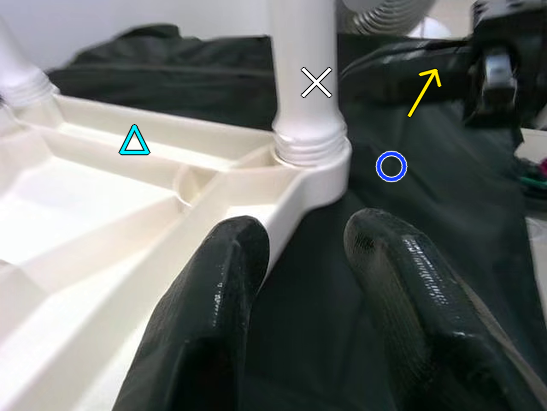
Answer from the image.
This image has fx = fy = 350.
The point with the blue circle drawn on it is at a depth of 287 millimetres.
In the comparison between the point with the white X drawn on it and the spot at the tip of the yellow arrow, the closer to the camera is the spot at the tip of the yellow arrow.
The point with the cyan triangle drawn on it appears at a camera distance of 324 millimetres.
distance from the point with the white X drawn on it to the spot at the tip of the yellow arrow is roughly 68 millimetres
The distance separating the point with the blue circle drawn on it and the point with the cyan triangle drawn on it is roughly 236 millimetres.
